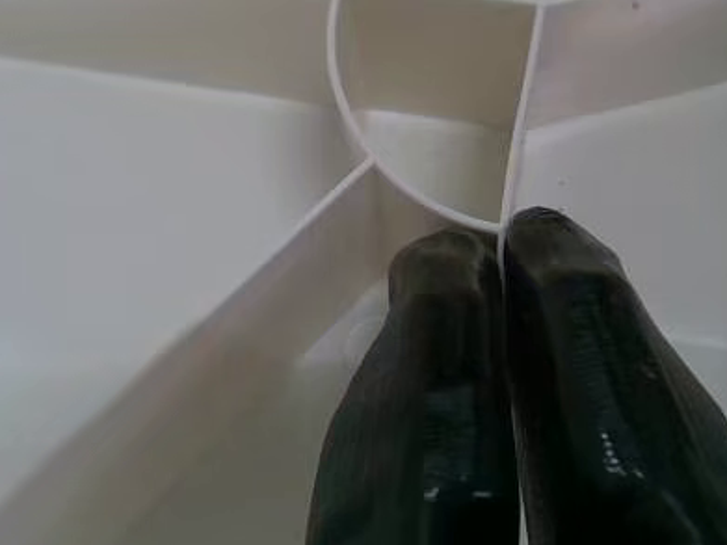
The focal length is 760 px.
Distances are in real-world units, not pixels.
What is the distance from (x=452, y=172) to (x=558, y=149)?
1.9 centimetres

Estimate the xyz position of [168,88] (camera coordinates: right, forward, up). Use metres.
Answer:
(-0.037, 0.145, 0.035)

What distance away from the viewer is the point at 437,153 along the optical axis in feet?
0.436

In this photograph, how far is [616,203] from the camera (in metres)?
0.124

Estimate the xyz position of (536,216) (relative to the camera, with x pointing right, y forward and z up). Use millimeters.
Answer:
(21, 90, 7)

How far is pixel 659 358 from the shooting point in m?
0.065

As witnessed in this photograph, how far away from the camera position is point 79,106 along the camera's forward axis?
0.148 metres

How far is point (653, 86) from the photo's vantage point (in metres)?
0.125

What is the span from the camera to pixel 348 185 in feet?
0.352

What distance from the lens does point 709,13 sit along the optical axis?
11.1 cm

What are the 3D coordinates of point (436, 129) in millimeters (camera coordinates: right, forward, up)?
(13, 136, 26)

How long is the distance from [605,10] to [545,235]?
4.5 cm

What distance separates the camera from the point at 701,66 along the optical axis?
122mm

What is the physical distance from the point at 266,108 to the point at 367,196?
0.038 metres

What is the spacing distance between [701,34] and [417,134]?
51 millimetres

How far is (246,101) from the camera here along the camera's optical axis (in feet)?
0.460
